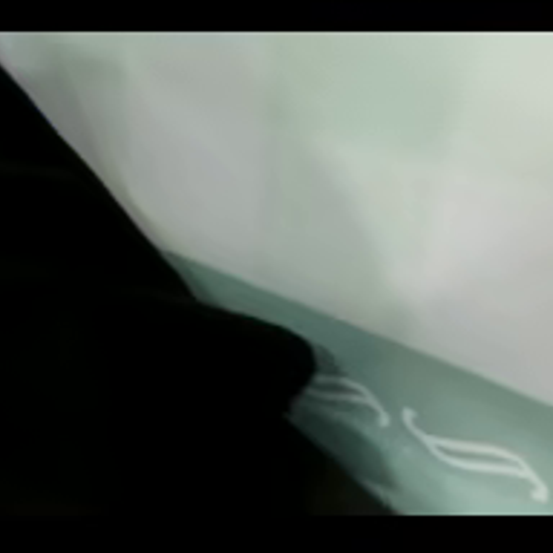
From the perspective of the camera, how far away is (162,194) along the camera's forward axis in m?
0.17

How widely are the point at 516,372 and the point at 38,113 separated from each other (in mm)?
139

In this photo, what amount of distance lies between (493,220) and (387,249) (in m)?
0.02

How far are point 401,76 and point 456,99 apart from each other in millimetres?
11

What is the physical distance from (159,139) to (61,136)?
3.3 centimetres

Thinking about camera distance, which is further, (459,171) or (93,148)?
(93,148)

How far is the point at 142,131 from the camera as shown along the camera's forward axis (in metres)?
0.17

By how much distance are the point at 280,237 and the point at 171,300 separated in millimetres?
34

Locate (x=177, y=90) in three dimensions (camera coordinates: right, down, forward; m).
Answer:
(-0.024, -0.044, 0.158)

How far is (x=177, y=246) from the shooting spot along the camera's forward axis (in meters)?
0.18

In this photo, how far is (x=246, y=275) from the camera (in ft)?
0.56

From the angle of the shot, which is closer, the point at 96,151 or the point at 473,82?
the point at 473,82

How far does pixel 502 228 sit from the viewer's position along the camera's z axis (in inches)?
5.06

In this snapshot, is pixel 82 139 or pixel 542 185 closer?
pixel 542 185

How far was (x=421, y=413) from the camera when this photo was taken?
0.514ft

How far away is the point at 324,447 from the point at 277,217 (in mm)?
61

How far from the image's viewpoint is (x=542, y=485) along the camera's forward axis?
0.481 ft

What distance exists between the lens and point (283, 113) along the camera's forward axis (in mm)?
145

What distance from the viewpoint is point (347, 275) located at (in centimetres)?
15.3

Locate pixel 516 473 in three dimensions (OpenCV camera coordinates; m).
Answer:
(0.054, 0.044, 0.149)

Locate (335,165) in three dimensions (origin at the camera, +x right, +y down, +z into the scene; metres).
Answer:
(0.013, -0.024, 0.143)
